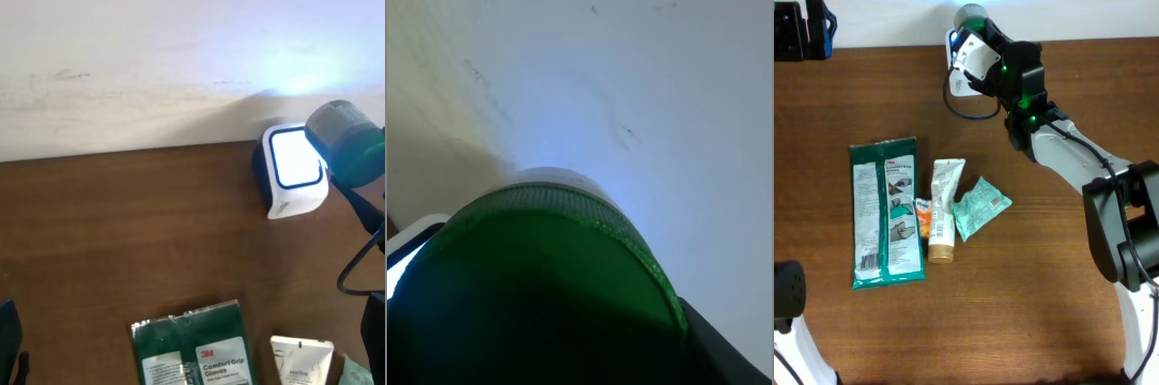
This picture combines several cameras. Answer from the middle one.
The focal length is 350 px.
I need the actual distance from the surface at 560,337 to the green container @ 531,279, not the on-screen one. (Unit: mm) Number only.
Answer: 13
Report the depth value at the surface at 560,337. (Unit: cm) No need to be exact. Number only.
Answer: 7
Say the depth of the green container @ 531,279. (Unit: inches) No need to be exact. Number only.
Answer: 3
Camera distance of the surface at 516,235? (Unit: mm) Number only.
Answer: 67
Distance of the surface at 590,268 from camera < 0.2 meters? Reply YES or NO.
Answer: YES.
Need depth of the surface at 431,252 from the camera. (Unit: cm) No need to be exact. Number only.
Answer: 7
